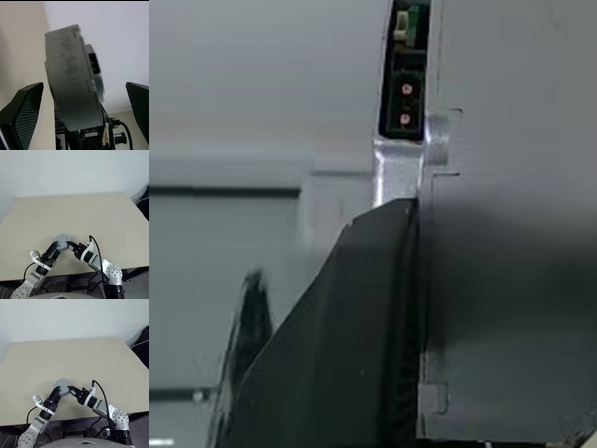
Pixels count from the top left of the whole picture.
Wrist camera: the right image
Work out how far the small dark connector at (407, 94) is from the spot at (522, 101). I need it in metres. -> ~0.019 metres
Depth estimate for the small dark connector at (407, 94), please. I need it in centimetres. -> ~10.3 centimetres
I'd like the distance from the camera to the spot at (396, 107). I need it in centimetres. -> ~10.2 centimetres
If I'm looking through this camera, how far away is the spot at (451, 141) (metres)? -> ~0.089 metres
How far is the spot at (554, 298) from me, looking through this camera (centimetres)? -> ~9.0 centimetres
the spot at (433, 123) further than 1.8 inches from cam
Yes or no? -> yes
